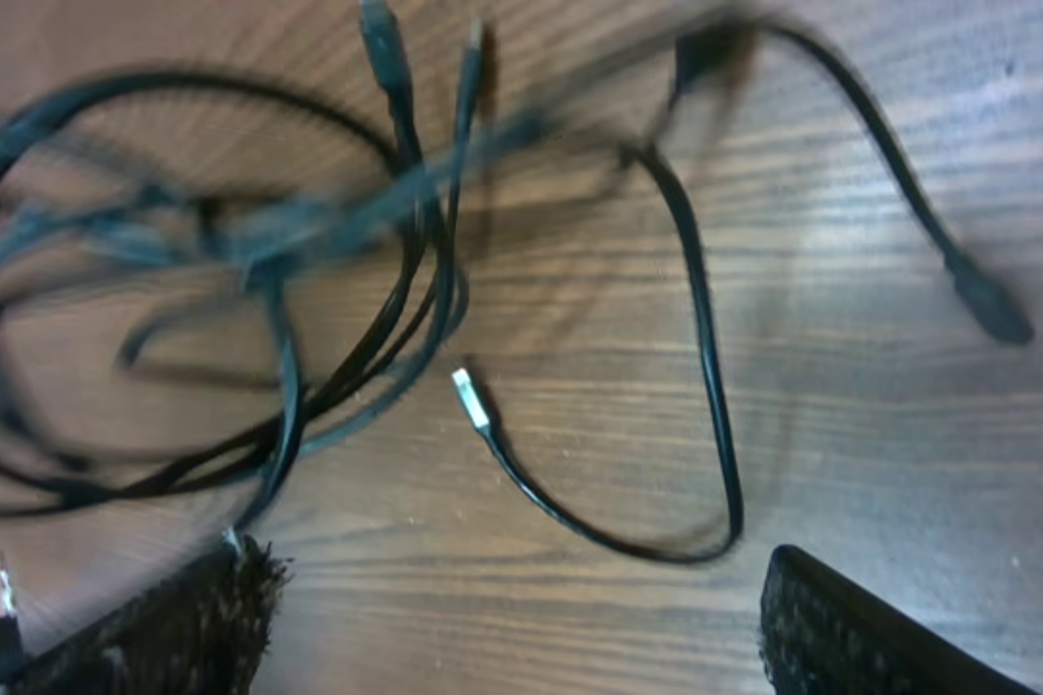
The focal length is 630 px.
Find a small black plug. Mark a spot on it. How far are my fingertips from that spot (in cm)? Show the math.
Where the fingertips would meet: at (524, 574), depth ≈ 9.5 cm
Small black plug: at (991, 305), depth ≈ 18.3 cm
Ahead = object depth - fingertip depth = 18.3 - 9.5 = 8.8 cm
Right of the fingertips ≈ 13.7 cm
Down from the fingertips ≈ -4.6 cm
Distance = √(ahead² + right² + down²) = √(8.8² + 13.7² + (-4.6)²) = 16.9 cm
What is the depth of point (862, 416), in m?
0.207
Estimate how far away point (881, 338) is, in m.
0.200
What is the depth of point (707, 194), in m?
0.223
